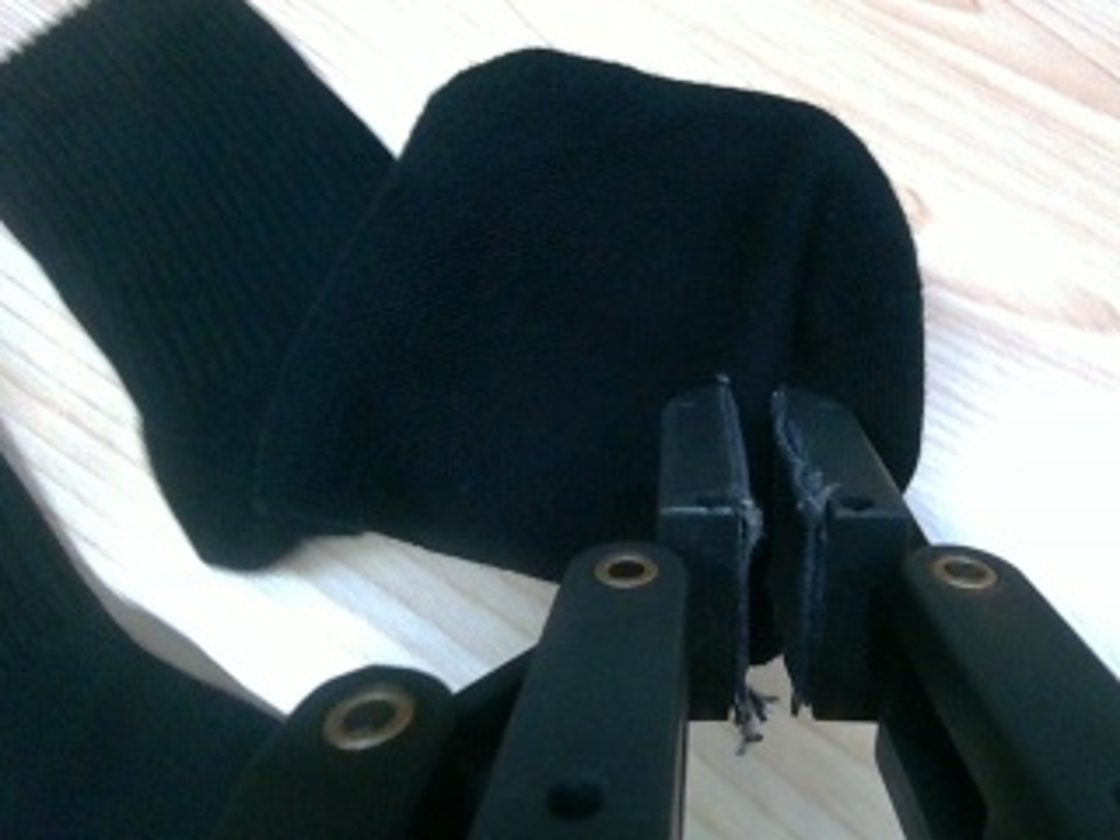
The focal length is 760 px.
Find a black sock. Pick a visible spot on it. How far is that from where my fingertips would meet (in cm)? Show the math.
Where the fingertips would meet: at (733, 478), depth ~ 11.2 cm
Black sock: at (166, 159), depth ~ 16.9 cm
Ahead = object depth - fingertip depth = 16.9 - 11.2 = 5.7 cm
Right of the fingertips ~ -12.3 cm
Down from the fingertips ~ -6.7 cm
Straight-line distance = sqrt(ahead**2 + right**2 + down**2) = sqrt(5.7**2 + (-12.3)**2 + (-6.7)**2) = 15.1 cm
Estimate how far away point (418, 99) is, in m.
0.179
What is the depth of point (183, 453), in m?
0.152
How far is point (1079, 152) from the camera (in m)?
0.184
